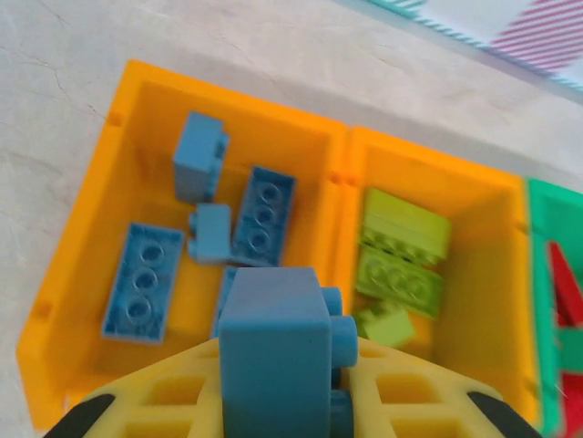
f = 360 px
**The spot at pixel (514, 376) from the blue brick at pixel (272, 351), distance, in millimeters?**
Close to 188 mm.

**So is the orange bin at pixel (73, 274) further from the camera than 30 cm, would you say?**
nope

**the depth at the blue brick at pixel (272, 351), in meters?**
Approximately 0.063 m.

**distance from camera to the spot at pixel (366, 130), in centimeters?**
It's about 20.1 cm away.

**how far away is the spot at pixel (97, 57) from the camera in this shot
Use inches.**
Looks like 10.0 in.

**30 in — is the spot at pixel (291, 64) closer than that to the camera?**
yep

